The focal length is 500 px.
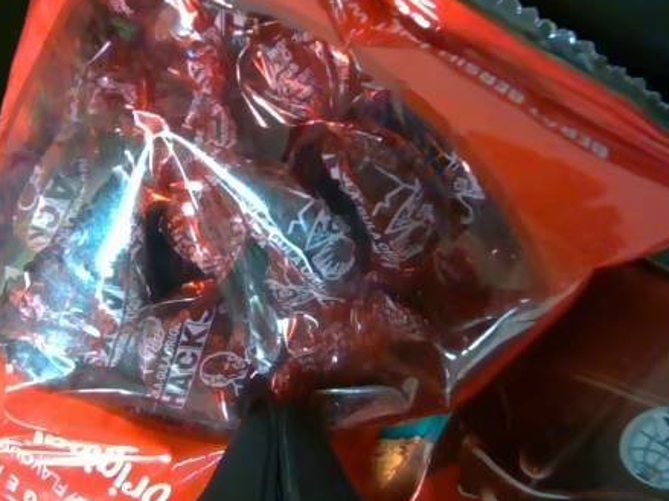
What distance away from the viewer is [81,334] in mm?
83

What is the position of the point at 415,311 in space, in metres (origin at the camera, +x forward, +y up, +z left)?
(0.085, -0.010, -0.013)

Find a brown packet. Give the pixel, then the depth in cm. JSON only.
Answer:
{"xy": [643, 392], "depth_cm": 6.7}

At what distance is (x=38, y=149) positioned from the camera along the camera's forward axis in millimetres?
85

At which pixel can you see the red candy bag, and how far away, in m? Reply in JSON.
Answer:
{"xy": [171, 255], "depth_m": 0.082}

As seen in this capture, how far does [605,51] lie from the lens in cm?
13.9

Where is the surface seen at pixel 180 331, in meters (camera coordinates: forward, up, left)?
(0.081, -0.014, 0.026)

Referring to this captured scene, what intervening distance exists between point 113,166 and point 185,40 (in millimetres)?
25

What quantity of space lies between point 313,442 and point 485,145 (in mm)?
52

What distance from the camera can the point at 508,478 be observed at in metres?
0.076

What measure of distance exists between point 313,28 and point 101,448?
82 millimetres

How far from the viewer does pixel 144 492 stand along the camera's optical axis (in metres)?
0.085

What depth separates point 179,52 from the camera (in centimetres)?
8.1

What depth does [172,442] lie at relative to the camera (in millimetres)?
85

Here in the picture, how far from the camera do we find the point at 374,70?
3.09 inches
